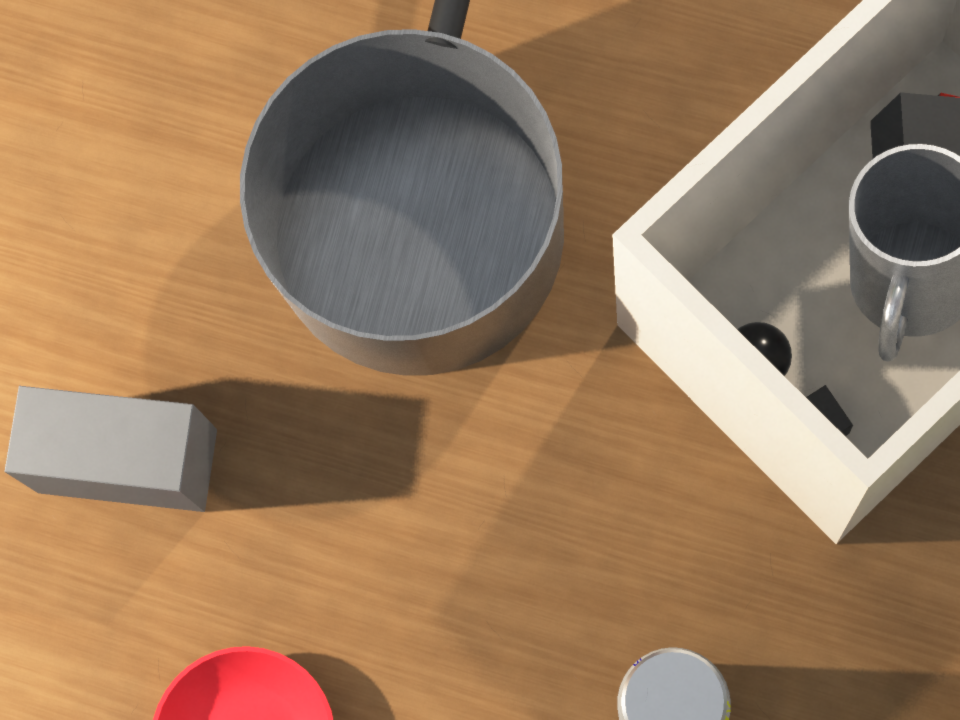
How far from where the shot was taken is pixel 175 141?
1573 mm

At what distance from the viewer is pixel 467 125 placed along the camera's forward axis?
155.6 centimetres

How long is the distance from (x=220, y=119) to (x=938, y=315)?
50.8 cm

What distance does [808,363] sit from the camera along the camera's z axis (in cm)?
150.6

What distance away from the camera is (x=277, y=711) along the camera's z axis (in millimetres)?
1480

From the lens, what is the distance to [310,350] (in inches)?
60.41

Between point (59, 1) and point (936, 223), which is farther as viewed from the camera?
point (59, 1)

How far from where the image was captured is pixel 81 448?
1.444 m

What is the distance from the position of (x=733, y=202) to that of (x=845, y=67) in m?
0.113

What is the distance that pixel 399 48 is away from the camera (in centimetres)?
147.9

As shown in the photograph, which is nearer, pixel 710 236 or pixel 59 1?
pixel 710 236

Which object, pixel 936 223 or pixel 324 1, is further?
pixel 324 1

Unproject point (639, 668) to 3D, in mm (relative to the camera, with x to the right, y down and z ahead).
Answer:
(93, 180, 1361)

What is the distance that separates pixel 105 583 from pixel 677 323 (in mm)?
424

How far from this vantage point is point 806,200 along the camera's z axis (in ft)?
5.020

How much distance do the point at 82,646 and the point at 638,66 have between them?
0.529m

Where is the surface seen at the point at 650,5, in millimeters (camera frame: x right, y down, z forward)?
(115, -239, 1570)
